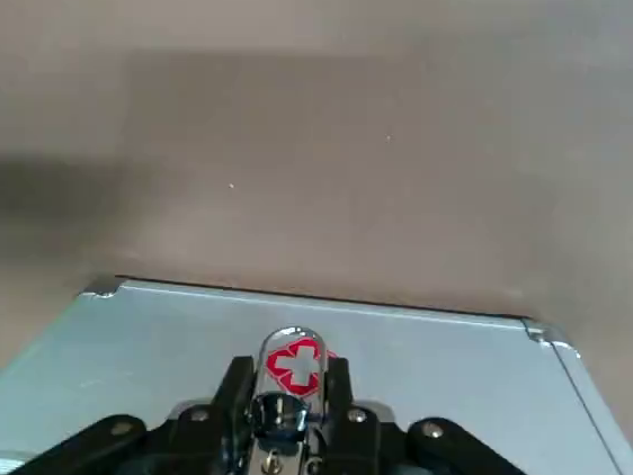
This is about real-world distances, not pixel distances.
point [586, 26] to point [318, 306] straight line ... 165 mm
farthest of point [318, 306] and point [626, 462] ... Point [318, 306]
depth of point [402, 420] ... 165 mm
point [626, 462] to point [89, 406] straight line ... 194 mm
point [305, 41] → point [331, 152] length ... 48 mm
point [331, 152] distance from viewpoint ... 198 mm
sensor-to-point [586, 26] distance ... 163 mm
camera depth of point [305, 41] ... 178 mm
